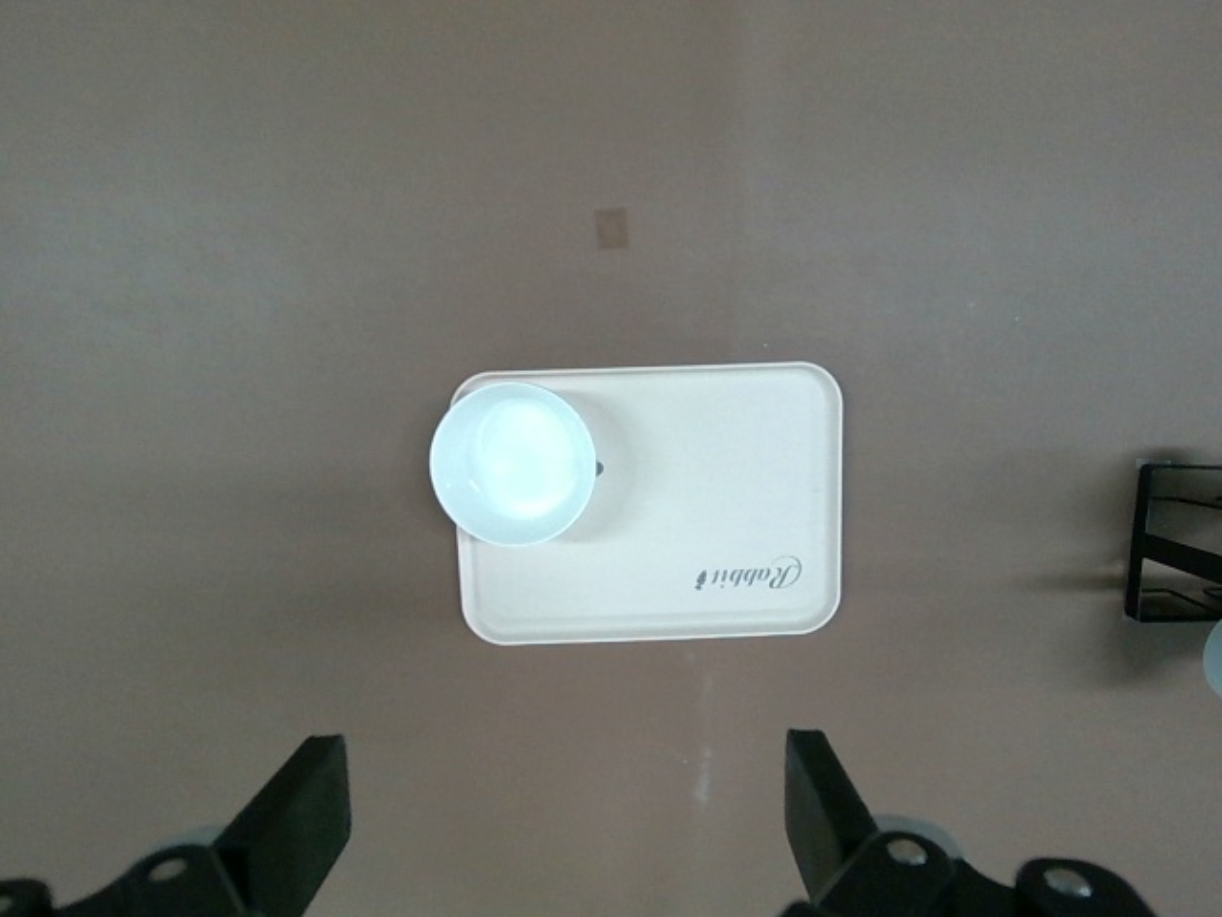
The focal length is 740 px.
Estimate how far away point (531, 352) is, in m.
0.575
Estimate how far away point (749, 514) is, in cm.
59.4
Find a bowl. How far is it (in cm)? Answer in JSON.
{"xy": [510, 457], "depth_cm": 56.9}
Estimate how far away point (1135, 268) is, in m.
0.573
